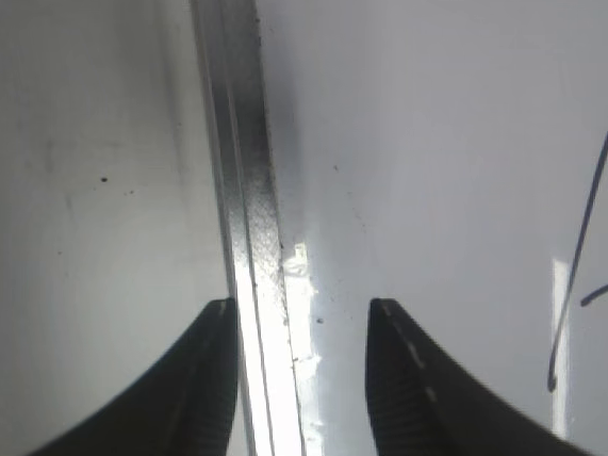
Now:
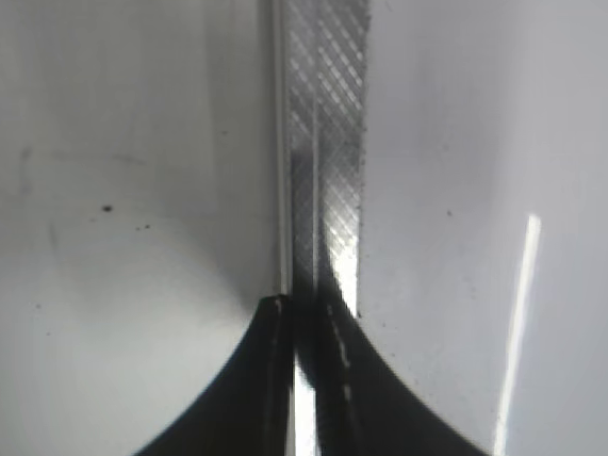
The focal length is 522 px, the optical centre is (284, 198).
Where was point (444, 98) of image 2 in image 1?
[325, 90]
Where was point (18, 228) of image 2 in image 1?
[44, 195]
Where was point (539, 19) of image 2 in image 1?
[383, 35]
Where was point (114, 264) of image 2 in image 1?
[109, 220]
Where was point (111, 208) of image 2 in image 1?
[106, 179]
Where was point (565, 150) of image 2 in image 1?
[421, 124]
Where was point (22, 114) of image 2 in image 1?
[47, 117]
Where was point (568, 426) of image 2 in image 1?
[471, 348]
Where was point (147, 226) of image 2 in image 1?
[131, 191]
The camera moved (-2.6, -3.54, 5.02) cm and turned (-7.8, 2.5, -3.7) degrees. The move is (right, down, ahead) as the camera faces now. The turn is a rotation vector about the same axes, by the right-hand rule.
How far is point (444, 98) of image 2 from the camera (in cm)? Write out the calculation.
Match in image 1: (325, 90)
Lens distortion: small
Corrected for the turn = (325, 90) rotated by (7.8, -2.5, 3.7) degrees = (313, 16)
Shift in x = 313 − 444 = -131 px
Pixels from centre = 313 − 284 = 29 px
Depth = (focal length × move right − pixels from centre × move ahead) / shift = (522 × (-2.6) − 29 × 5.02) / (-131) = (-1357.2 − 145.58) / (-131) = -1502.78 / (-131) = 11.5 cm
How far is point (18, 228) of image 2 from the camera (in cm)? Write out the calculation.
Match in image 1: (44, 195)
Lens distortion: small
Corrected for the turn = (44, 195) rotated by (7.8, -2.5, 3.7) degrees = (16, 106)
Shift in y = 106 − 228 = -122 px
Pixels from centre = 106 − 198 = -92 px
Depth = (focal length × move down − pixels from centre × move ahead) / shift = (522 × (-3.54) − (-92) × 5.02) / (-122) = (-1847.88 − (-461.84)) / (-122) = -1386.04 / (-122) = 11.4 cm
